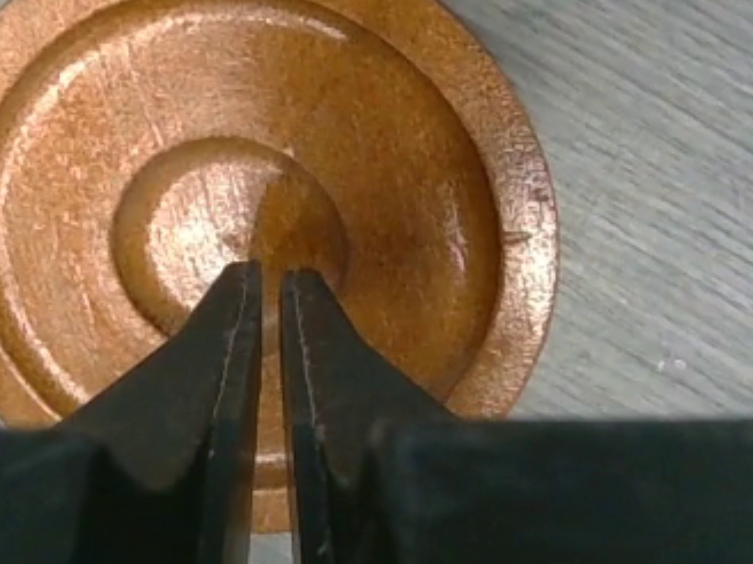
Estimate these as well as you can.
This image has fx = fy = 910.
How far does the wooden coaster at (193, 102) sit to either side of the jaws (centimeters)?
left by 1.2 centimeters

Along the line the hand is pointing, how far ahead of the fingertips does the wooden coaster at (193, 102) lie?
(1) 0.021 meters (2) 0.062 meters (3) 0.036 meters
(1) 0.021 meters

